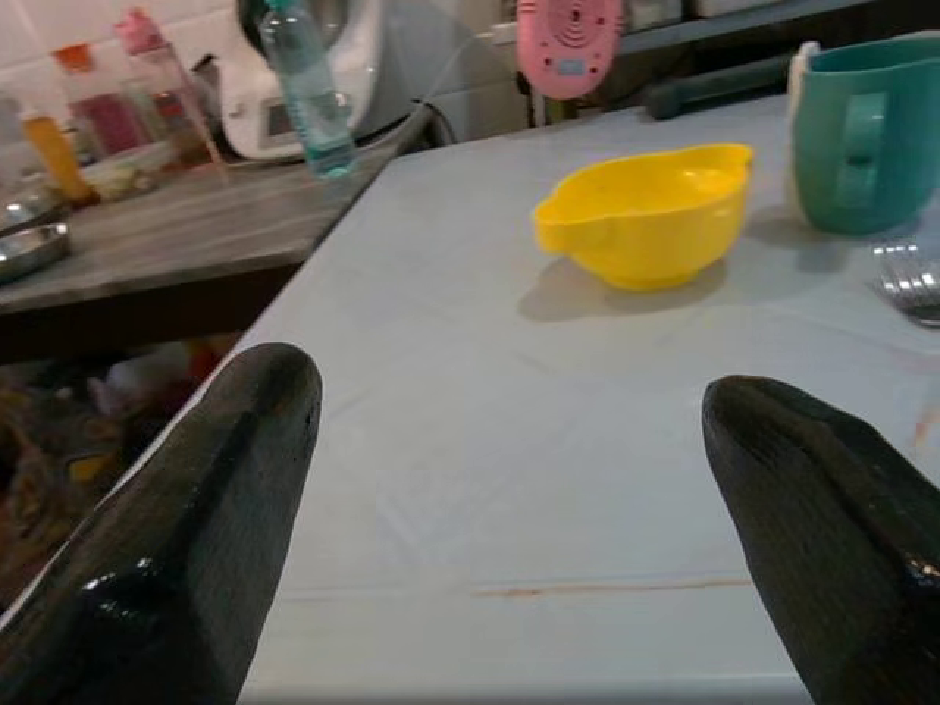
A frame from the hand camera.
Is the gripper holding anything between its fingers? No, it's empty
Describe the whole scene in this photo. Two dark gripper fingers reach over a pale tabletop that holds a yellow bowl with spouts, a teal cup with a handle and a metal fork. Behind and to the left is a cluttered counter with bottles, a metal dish and a white appliance against a tiled wall. A pink oval object with a small display is near the top of the view.
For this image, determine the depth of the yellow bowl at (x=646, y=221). 29.0 centimeters
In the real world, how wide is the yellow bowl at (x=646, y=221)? 10.7 centimeters
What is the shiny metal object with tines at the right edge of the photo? A fork
